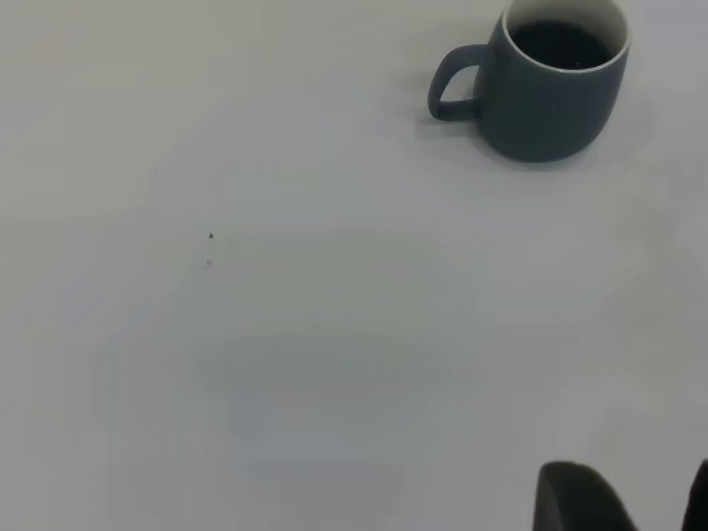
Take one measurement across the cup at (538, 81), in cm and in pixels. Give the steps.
Physical size ≈ 11.9 cm
Opposite edges: (431, 81), (621, 81)
Apparent size = 621 − 431 = 190 px
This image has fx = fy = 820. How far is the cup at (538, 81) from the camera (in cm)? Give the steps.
Depth = focal length × physical size ÷ apparent size = 820 × 11.9 ÷ 190 = 51.4 cm
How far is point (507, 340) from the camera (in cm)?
51.2
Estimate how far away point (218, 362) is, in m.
0.51
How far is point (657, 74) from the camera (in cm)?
60.8
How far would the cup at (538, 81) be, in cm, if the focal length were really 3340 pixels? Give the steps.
Depth = focal length × physical size ÷ apparent size = 3340 × 11.9 ÷ 190 = 209.2 cm
